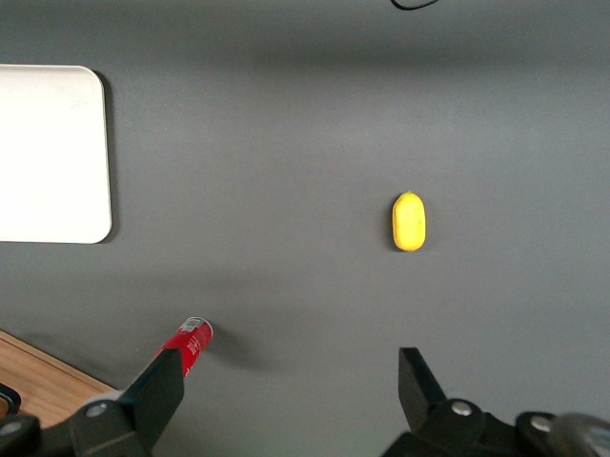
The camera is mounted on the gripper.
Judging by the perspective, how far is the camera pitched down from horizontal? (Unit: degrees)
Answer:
81
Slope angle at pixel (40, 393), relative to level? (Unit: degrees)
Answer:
90
